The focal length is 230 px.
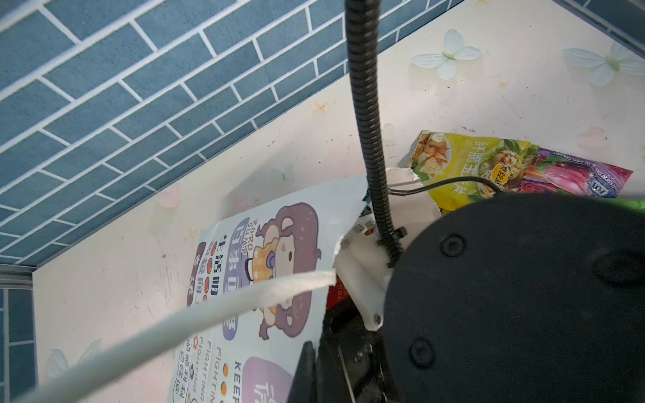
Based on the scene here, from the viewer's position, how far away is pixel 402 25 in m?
0.456

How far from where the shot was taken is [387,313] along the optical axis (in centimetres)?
6.6

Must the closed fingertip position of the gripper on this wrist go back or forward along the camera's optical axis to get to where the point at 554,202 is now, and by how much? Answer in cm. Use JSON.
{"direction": "back", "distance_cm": 4.3}

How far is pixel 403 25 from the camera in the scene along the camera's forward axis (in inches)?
17.96

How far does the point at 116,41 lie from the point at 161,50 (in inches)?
1.80

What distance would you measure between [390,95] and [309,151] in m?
0.182

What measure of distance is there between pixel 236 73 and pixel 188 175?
0.205 meters

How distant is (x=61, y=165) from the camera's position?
353 millimetres

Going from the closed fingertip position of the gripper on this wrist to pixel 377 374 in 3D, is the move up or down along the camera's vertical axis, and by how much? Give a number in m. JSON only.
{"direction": "down", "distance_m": 0.036}

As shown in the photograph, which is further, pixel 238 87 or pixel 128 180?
pixel 128 180

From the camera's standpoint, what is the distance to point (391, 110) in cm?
41.4

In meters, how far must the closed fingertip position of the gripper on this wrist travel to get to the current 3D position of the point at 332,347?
0.035

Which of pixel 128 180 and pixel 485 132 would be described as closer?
pixel 485 132

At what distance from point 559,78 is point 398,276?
0.545m

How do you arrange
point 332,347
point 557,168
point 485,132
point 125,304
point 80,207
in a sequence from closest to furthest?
point 332,347 → point 557,168 → point 485,132 → point 125,304 → point 80,207

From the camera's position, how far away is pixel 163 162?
438 mm

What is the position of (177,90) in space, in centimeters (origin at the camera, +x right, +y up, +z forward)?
(-21.0, 18.7, 34.7)

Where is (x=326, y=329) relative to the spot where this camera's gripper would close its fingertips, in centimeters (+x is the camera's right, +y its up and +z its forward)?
(1.0, -2.3, 7.0)

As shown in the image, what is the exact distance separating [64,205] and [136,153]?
163mm

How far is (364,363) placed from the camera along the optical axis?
13.3 centimetres

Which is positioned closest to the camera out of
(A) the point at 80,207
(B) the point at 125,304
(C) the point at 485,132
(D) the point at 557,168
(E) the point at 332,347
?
(E) the point at 332,347

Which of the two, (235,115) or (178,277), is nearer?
(178,277)

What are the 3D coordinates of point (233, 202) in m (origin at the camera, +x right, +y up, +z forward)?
(-0.148, 0.030, 0.416)

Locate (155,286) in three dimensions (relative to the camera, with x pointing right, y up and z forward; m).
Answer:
(-0.278, -0.107, 0.397)

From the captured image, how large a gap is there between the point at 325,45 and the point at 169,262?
1.511ft

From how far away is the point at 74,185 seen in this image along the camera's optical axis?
1.274ft

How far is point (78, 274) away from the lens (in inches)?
17.08
